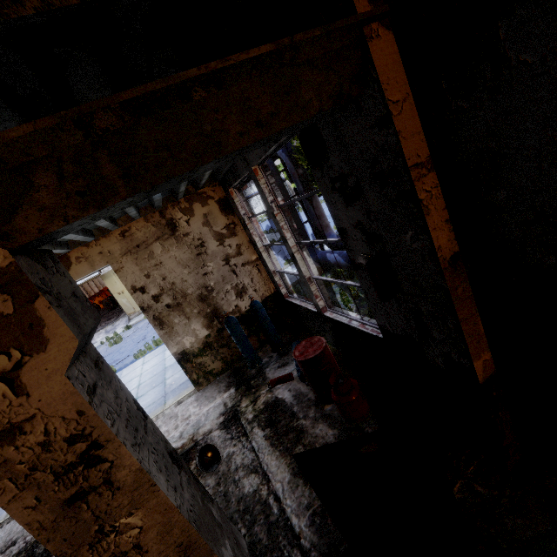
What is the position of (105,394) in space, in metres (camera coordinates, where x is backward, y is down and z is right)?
(-1.65, 0.69, -1.02)

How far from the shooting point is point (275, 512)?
12.1 feet

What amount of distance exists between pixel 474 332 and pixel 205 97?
110 inches

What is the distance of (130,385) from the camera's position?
403 inches

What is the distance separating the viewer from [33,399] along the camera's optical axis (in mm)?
1344

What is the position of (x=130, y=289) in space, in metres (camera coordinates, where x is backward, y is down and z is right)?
(-6.55, 0.26, -3.49)

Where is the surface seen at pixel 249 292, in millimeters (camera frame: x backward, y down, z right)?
(-7664, 395, -802)

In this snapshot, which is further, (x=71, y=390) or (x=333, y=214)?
(x=333, y=214)

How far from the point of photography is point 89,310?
1.75 meters

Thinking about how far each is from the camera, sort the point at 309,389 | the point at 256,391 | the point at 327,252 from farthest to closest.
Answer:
1. the point at 327,252
2. the point at 256,391
3. the point at 309,389

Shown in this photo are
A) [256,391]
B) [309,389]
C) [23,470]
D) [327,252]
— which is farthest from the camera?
[327,252]

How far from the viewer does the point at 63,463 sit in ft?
4.64

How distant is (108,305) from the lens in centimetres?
3259

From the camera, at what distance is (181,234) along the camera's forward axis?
270 inches

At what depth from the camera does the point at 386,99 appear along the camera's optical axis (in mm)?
1922

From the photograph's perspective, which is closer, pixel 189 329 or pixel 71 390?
pixel 71 390

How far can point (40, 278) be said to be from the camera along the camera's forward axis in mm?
1398

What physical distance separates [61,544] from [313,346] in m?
3.83

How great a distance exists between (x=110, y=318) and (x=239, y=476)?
27929 millimetres

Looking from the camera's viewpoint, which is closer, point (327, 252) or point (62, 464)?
point (62, 464)

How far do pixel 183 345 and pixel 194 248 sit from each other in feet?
8.23

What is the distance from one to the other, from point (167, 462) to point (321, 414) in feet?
11.2

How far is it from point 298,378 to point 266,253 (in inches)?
125
